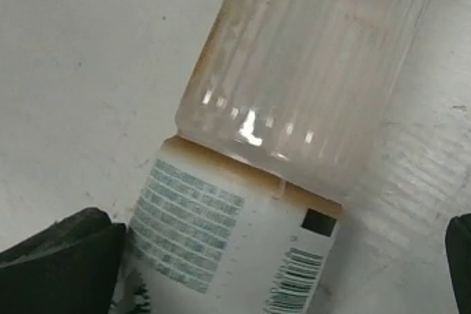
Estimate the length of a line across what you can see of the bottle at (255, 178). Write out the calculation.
Actual size ≈ 4.7 cm
Edges: (165, 142), (342, 214)
Size in pixels = √((342 - 165)² + (214 - 142)²) = 191 px
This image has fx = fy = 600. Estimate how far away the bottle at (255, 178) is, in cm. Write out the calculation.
Distance from the camera = focal length · actual size / size in pixels = 600 · 4.7 / 191 = 14.8 cm
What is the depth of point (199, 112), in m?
0.145
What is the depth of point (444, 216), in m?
0.176
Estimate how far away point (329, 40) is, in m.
0.145
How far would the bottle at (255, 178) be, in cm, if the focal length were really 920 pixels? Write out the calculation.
Distance from the camera = focal length · actual size / size in pixels = 920 · 4.7 / 191 = 22.6 cm
